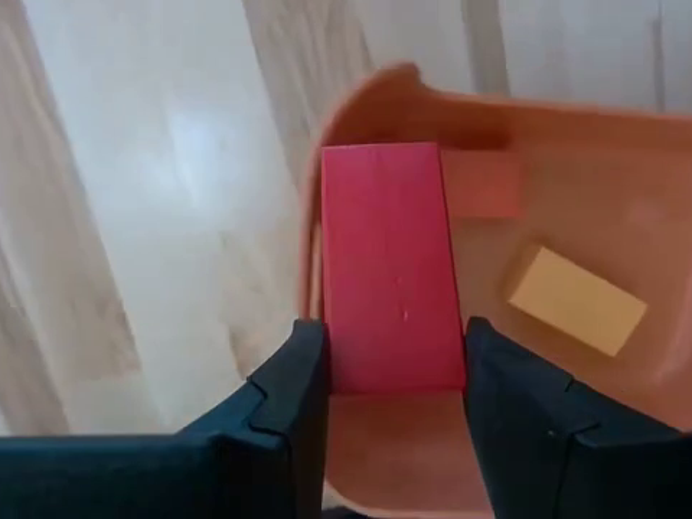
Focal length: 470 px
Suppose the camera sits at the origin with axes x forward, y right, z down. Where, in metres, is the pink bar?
(0.104, 0.009, 0.001)
